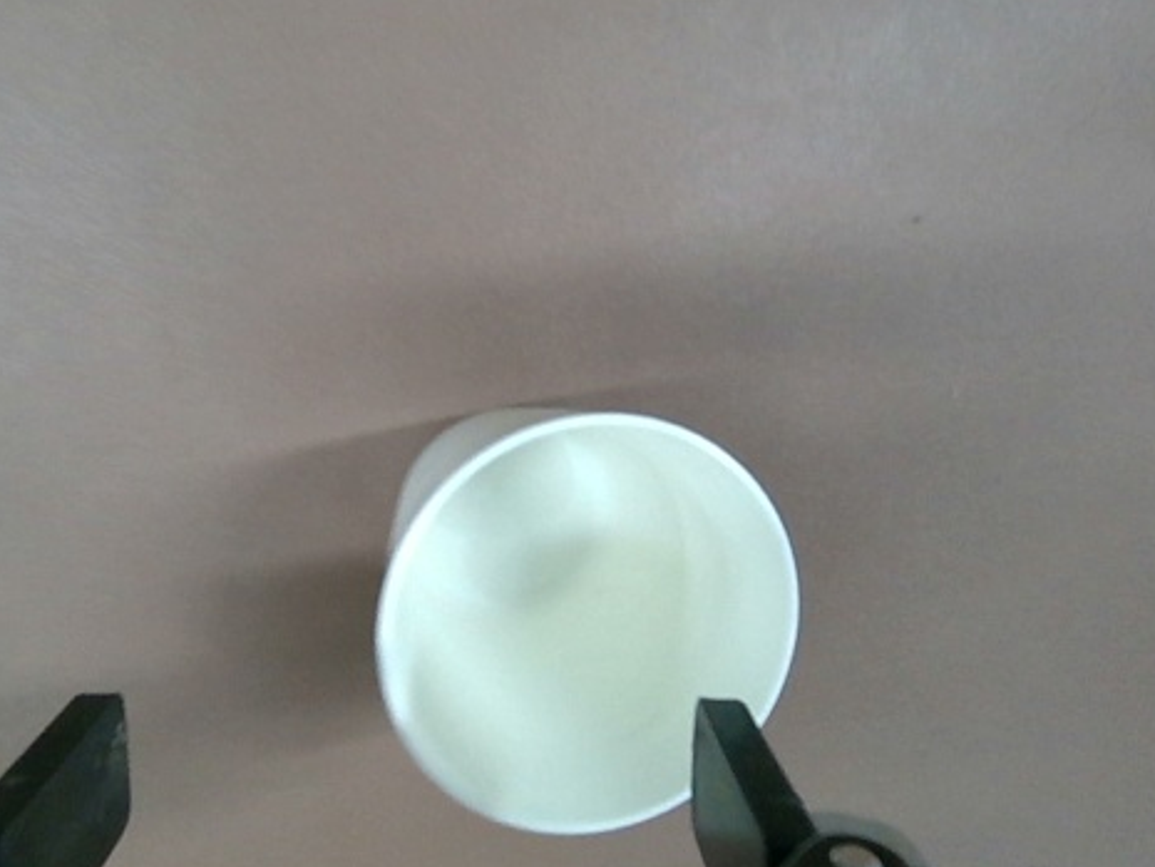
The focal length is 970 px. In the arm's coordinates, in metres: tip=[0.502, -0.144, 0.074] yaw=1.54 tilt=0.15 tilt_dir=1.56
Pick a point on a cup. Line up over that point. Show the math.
Cup: at (592, 580)
Where the gripper would land: (408, 743)
Offset right in the picture ≈ 0.052 m
Offset up in the picture ≈ 0.008 m
Picture right, in the arm's axes = (cos(yaw), sin(yaw)) = (cos(1.54), sin(1.54)) = (0.031, 1.000)
Picture up, in the arm's axes = (-sin(yaw), cos(yaw)) = (-1.000, 0.031)
Move = offset right · picture right + offset up · picture up = 0.052 · (0.031, 1.000) + 0.008 · (-1.000, 0.031) = (-0.006, 0.052) m
Goal = tip + move = (0.502, -0.144) + (-0.006, 0.052) = (0.496, -0.092) m
Distance to move = √((-0.006)² + 0.052²) = 0.052 m
Lined up before the move (within 0.02 m)? 0.052 ≥ 0.02, so no
